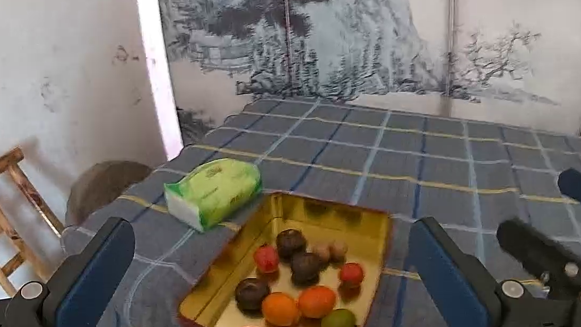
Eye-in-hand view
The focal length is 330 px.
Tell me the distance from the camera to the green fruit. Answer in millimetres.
269 millimeters
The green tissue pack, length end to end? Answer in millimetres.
154 millimeters
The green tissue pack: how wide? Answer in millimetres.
87 millimeters
